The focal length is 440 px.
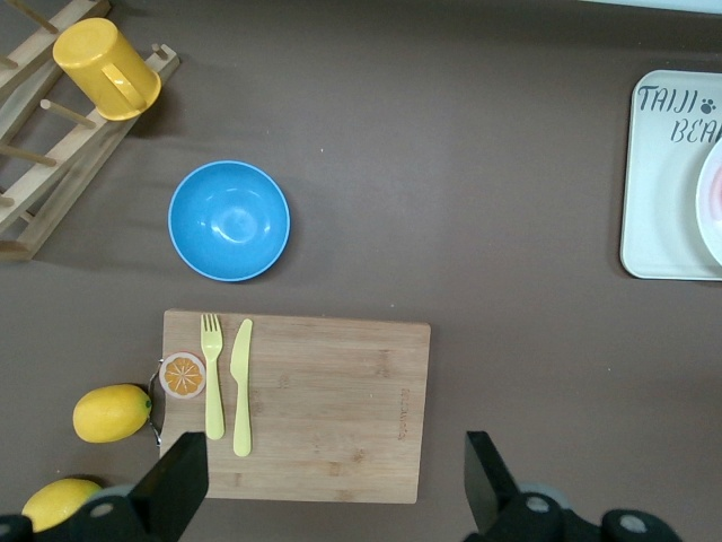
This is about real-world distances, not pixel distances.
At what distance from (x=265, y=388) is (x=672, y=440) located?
558 millimetres

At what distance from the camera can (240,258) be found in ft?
1.724

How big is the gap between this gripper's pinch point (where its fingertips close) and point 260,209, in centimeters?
40.2

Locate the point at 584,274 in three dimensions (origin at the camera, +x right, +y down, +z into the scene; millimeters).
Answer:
(290, -1, 573)

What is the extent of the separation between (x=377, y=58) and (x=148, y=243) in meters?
0.362

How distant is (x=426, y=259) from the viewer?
0.558m

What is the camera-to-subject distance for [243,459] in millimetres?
548

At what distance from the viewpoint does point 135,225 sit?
0.532 meters

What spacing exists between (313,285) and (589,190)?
37.8cm

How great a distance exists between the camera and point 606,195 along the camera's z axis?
1.860ft

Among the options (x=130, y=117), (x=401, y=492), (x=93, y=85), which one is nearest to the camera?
(x=93, y=85)

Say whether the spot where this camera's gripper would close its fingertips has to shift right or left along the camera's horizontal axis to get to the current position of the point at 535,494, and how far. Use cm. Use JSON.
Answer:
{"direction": "right", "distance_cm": 5.3}

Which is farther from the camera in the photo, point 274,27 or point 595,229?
point 595,229

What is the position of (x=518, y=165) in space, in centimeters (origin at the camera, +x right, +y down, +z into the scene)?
(19.6, -14.1, 55.7)

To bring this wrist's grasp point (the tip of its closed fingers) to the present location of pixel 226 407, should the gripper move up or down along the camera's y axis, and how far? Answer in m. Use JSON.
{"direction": "down", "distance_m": 0.101}

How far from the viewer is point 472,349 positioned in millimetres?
570

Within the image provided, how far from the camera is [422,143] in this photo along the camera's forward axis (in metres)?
0.547

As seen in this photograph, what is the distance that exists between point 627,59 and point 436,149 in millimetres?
275

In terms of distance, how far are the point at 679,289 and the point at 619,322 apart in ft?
0.306

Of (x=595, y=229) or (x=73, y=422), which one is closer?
(x=73, y=422)

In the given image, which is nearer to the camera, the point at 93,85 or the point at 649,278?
the point at 93,85

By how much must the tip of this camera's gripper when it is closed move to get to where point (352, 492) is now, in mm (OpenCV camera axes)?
(-5, 216, 394)

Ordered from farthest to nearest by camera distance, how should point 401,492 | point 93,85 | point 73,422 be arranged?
1. point 401,492
2. point 73,422
3. point 93,85

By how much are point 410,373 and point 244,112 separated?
1.252 feet

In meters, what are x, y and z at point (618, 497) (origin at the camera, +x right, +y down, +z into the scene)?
(0.351, 0.306, 0.598)

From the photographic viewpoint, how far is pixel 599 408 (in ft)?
1.927

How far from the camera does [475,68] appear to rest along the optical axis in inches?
21.43
